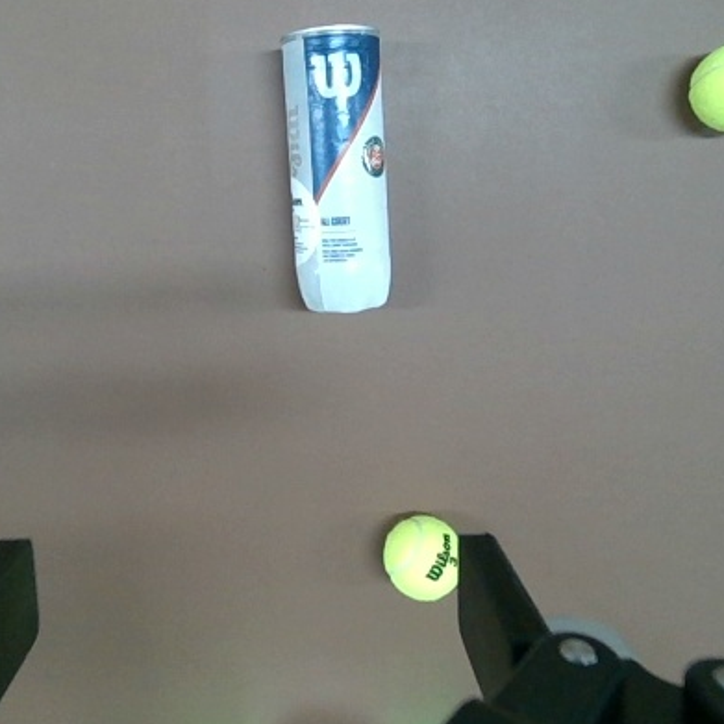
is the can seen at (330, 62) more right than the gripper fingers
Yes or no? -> yes
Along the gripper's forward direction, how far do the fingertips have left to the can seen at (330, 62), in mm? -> 372 mm
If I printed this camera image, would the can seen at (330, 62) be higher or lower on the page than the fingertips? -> higher
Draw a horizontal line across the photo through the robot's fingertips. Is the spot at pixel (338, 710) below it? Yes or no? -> yes
